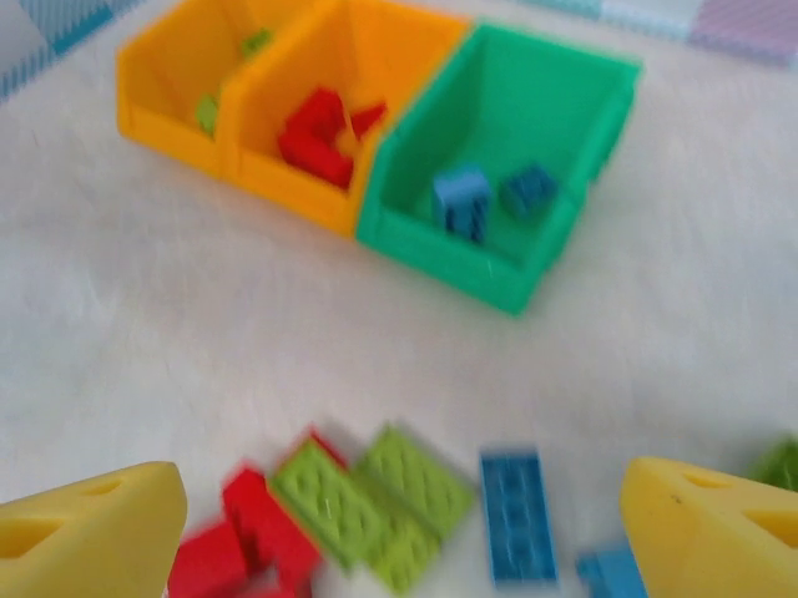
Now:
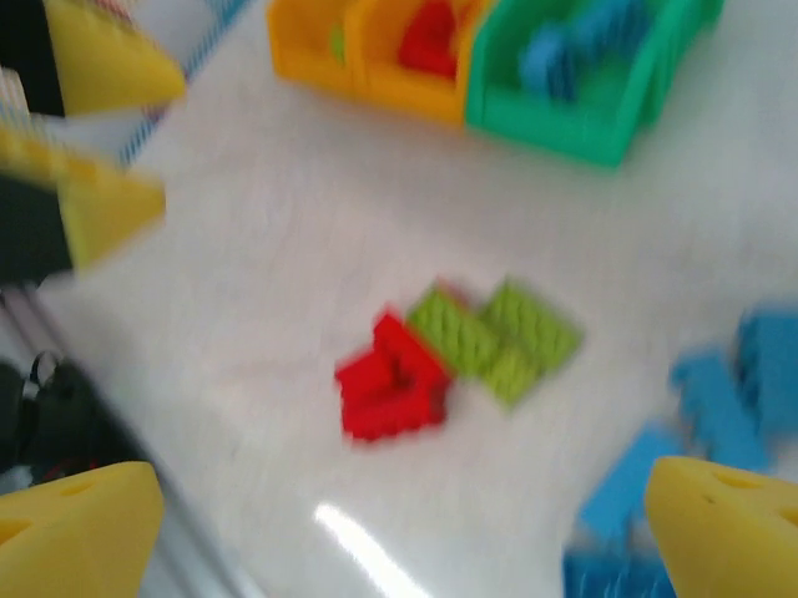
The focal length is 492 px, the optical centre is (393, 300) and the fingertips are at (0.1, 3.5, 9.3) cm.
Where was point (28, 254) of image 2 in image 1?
out of view
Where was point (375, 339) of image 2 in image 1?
[225, 508]
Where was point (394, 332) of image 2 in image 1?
[253, 501]
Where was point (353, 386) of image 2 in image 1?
[188, 582]
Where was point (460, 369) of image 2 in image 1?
[342, 555]
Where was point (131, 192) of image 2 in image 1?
out of view
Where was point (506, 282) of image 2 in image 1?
[388, 426]
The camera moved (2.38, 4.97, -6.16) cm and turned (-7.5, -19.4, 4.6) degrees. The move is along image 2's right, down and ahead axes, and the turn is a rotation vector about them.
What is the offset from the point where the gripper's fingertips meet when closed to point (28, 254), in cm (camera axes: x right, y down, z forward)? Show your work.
In image 1: out of view, so can't triangulate
Depth: about 15.9 cm
Right of the camera: about -12.0 cm
Down from the camera: about -1.5 cm
Offset = (right, down, depth) - fingertips = (-12.0, -1.5, 15.9) - (0.1, 3.5, 9.3) = (-12.1, -5.0, 6.6) cm
Between the fingers? no
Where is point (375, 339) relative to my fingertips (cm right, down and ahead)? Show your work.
In image 1: (225, 508)
Lens distortion: small
Without the rotation = (225, 508) rotated by (7.5, 19.4, -4.6) degrees = (414, 433)
Disparity in y = 433 - 339 = 94 px
Pixels from centre = 433 - 300 = 133 px
Depth = (focal length * move down - pixels from centre * move ahead) / disparity = (492 * 4.97 - 133 * (-6.16)) / 94 = (2445.24 - (-819.28)) / 94 = 3264.52 / 94 = 34.7 cm
Right of the camera = (x - centre x) * depth / focal length = (375 - 393) * 34.7 / 492 = -1.3 cm
Down from the camera = (y - centre y) * depth / focal length = (339 - 300) * 34.7 / 492 = 2.8 cm
Offset = (right, down, depth) - fingertips = (-1.3, 2.8, 34.7) - (0.1, 3.5, 9.3) = (-1.4, -0.7, 25.4) cm
Between the fingers? no
